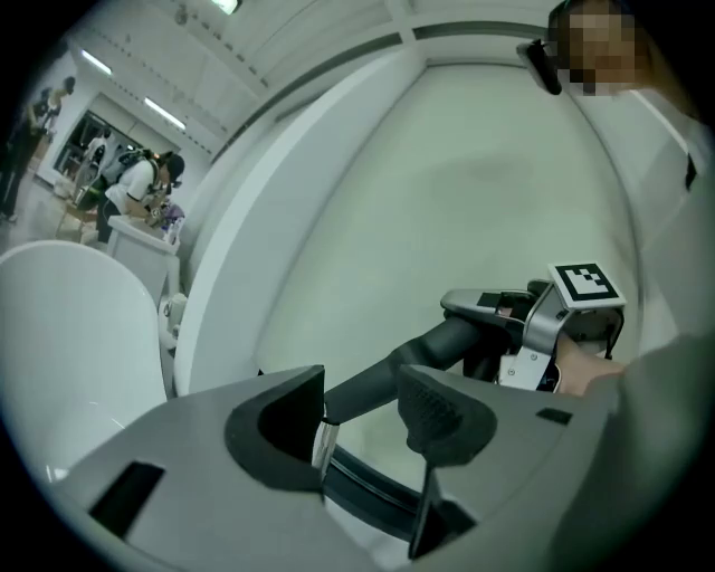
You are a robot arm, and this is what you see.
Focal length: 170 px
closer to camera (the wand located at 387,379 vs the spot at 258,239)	wand located at 387,379
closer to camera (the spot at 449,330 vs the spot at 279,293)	spot at 449,330
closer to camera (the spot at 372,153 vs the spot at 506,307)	spot at 506,307
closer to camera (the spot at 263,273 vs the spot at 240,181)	spot at 263,273
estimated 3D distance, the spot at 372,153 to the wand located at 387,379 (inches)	23.0
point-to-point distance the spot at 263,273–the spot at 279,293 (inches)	2.9
